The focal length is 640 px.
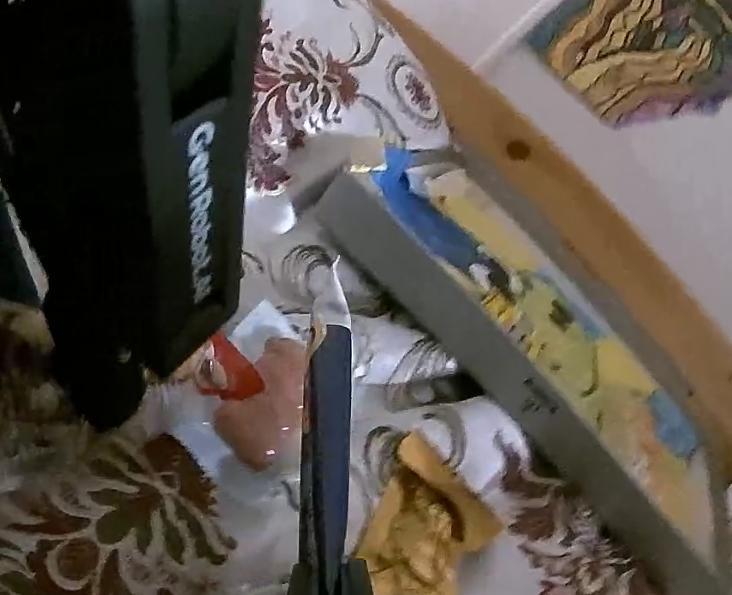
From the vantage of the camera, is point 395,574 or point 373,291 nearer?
point 395,574

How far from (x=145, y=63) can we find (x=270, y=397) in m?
0.216

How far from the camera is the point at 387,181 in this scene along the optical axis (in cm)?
41.9

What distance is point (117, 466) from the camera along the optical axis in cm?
20.3

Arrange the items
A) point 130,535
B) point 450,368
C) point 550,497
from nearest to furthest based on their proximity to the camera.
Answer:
point 130,535
point 550,497
point 450,368

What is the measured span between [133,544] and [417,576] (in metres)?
0.123

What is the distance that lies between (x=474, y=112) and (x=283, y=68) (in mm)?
228

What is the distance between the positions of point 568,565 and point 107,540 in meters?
0.229

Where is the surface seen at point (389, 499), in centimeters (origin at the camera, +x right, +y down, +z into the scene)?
(1.1, 8.8, 27.0)

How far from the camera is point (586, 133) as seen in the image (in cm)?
60.6

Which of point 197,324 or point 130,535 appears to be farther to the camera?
point 130,535

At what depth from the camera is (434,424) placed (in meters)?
0.312

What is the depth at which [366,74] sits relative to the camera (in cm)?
45.1

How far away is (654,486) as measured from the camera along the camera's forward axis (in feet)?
1.111

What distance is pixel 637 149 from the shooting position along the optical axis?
59.4cm

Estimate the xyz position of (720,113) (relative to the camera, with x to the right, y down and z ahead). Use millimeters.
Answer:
(356, -203, 563)

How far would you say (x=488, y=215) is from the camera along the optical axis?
56.7 cm
